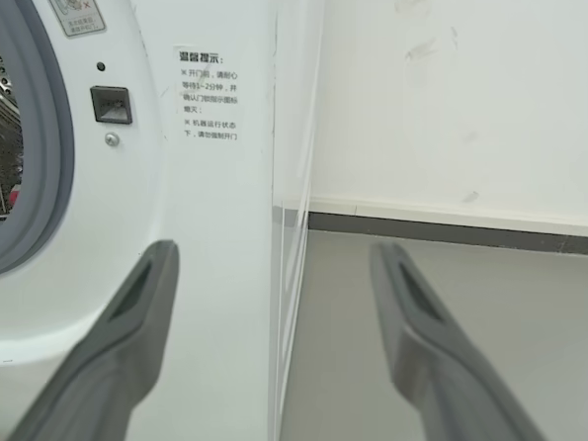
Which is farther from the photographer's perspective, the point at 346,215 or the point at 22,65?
the point at 346,215

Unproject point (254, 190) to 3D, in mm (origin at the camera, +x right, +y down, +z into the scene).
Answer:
(-24, -18, 285)

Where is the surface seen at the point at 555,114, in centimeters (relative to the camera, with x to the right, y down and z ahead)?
(43.1, -17.7, 83.0)

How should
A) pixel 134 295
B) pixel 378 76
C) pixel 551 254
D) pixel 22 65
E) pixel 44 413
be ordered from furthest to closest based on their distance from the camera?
pixel 551 254 > pixel 378 76 > pixel 22 65 > pixel 134 295 > pixel 44 413

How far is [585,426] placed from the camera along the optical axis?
668mm

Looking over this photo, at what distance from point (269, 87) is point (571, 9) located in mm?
690

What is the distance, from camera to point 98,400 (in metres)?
0.071

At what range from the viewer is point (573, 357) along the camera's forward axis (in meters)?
0.771

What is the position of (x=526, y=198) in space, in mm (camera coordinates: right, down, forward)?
(425, -42, 922)

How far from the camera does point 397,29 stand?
2.602ft

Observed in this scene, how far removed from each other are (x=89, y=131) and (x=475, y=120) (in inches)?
28.26

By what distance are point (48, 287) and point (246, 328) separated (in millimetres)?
168

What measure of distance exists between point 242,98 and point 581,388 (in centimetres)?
71.7

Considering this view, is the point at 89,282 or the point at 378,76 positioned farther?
the point at 378,76

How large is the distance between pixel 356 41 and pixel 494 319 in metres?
0.518

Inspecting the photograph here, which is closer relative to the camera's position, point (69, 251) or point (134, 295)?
point (134, 295)

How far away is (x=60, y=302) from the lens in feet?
1.272

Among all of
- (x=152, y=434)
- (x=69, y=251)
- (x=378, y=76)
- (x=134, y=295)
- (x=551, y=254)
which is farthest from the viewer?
(x=551, y=254)

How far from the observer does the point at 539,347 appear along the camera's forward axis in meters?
0.785

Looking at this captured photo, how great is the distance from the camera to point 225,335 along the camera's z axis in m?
0.358

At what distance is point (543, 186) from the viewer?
0.904 meters

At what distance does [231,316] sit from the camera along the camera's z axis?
0.346m

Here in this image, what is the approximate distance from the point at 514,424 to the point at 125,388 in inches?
2.36
